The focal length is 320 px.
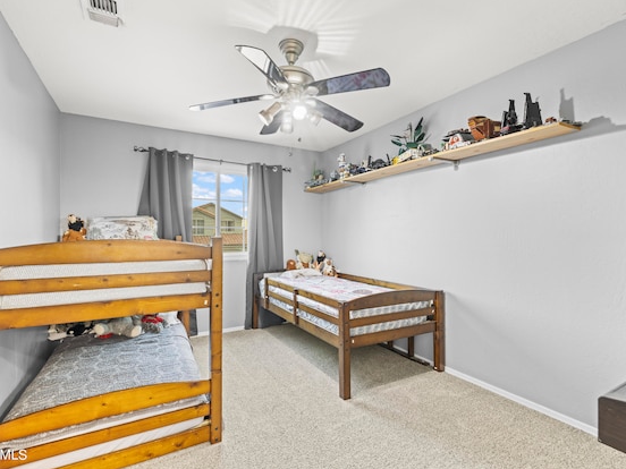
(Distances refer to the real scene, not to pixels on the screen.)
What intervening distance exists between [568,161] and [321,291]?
80.6 inches

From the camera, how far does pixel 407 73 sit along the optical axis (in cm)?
248

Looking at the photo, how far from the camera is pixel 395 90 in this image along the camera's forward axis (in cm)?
277

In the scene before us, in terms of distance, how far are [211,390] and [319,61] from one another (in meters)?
2.25

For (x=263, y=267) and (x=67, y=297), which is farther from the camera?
(x=263, y=267)

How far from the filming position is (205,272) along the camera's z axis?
1780 mm

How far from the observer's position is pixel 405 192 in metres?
3.33

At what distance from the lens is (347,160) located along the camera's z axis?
14.0ft

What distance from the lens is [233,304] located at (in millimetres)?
4109

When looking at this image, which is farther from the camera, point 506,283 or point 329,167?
point 329,167

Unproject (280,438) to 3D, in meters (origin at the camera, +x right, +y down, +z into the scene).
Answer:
(-0.19, 1.22, 1.92)

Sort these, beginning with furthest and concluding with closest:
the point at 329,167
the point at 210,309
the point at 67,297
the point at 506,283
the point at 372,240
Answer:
1. the point at 329,167
2. the point at 372,240
3. the point at 506,283
4. the point at 210,309
5. the point at 67,297

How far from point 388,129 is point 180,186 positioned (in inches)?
96.4

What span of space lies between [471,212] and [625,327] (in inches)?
47.1

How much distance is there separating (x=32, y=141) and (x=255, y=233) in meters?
2.38

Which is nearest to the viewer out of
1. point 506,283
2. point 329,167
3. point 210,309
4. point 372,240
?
point 210,309

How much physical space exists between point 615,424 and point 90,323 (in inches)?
128

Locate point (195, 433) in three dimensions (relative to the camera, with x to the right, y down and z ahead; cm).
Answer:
(-65, 111, 179)

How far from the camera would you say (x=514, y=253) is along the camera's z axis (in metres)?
2.39

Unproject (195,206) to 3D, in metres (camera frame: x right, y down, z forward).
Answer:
(-1.46, -0.34, 3.99)

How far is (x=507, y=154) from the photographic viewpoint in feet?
8.03

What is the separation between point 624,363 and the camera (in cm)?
187
